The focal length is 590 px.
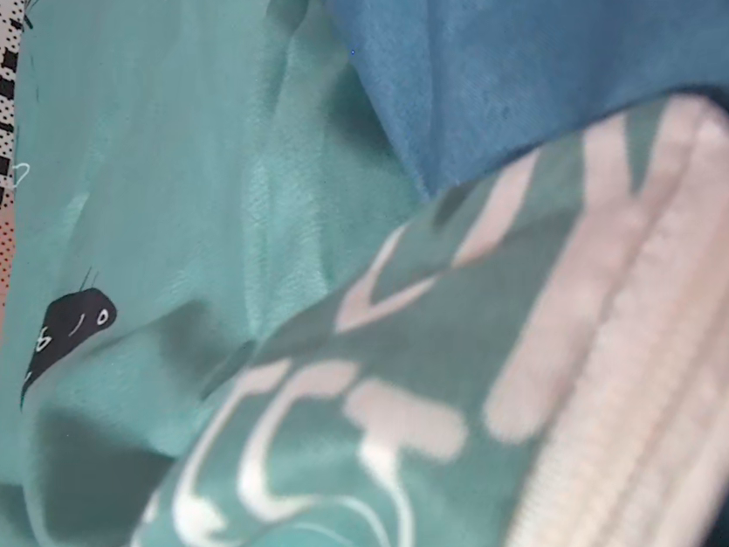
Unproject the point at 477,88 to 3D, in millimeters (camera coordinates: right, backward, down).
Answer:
(18, -88, -26)

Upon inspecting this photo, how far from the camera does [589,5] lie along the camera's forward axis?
7.3cm

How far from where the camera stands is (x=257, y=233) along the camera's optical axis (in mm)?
157

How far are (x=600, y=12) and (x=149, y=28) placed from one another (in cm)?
28.5

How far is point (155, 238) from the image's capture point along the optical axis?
0.736 ft

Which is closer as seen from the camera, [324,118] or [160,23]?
[324,118]

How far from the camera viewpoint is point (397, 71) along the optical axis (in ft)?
0.38

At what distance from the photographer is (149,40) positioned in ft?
1.02

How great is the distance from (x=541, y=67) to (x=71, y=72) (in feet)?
1.26

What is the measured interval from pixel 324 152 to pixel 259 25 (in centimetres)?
5.4

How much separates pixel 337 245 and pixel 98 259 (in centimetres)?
16.0

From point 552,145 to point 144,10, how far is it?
0.998ft

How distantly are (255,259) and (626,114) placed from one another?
4.37 inches

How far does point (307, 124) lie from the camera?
14.6 cm

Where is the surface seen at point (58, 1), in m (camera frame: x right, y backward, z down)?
(-0.202, -0.479, -0.174)

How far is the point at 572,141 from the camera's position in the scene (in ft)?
0.23

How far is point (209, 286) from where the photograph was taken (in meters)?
0.18

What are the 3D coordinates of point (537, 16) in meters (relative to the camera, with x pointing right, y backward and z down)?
(0.024, -0.080, -0.033)

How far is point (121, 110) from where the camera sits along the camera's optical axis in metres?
0.32
